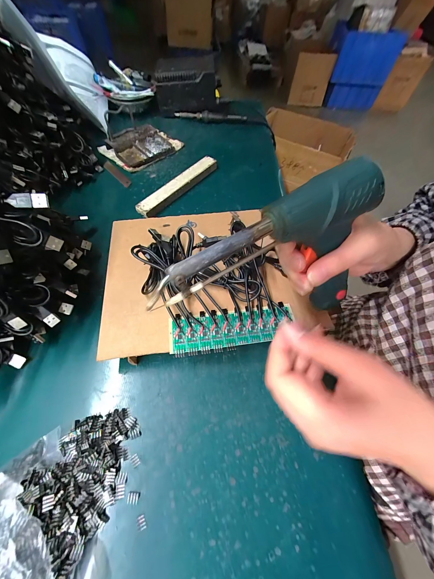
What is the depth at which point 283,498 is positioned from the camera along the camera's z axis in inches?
7.74

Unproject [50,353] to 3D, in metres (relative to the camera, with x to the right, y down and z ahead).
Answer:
(-0.198, 0.075, 0.258)

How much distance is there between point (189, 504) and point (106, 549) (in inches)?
2.83

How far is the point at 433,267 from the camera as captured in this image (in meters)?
0.208

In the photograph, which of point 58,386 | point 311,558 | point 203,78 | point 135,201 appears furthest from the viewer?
point 203,78

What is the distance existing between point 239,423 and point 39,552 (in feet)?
0.581

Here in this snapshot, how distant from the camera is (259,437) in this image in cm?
22.2

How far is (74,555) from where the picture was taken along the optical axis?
16.7 centimetres

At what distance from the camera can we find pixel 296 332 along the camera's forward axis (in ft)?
0.574

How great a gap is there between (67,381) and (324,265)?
295 millimetres

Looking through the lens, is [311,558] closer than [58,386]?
Yes

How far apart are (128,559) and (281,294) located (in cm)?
28.3

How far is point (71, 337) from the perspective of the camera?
26.9cm

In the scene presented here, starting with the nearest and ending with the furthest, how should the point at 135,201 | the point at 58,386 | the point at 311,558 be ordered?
the point at 311,558 → the point at 58,386 → the point at 135,201

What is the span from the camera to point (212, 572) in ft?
0.561

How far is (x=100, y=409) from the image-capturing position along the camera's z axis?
23.0 cm

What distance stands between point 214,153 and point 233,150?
0.057 meters

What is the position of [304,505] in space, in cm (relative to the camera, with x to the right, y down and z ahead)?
(7.7, 19.1, 19.3)

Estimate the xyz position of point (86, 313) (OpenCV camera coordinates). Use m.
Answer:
(-0.170, 0.031, 0.284)

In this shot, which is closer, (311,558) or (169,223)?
(311,558)

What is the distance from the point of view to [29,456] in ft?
0.645

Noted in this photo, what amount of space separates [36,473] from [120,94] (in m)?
0.723

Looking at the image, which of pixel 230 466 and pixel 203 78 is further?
pixel 203 78
